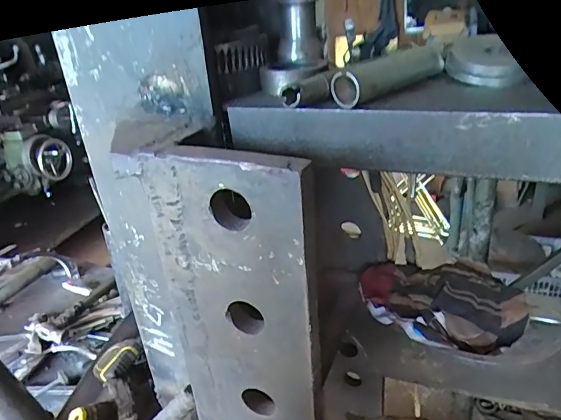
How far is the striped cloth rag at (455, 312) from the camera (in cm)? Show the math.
Edge pixels: (358, 287), (529, 316)
Real size ≈ 21.6 cm
Size in the image = √((529 − 358)² + (316 − 287)²) = 173 px
Focal length ≈ 460 px
Depth = focal length × real size ÷ size in the image = 460 × 21.6 ÷ 173 = 57.4 cm
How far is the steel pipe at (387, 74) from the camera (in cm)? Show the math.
Edge pixels: (331, 95), (442, 50)
Real size ≈ 9.6 cm
Size in the image = √((442 − 331)² + (95 − 50)²) = 120 px
Depth = focal length × real size ÷ size in the image = 460 × 9.6 ÷ 120 = 36.8 cm
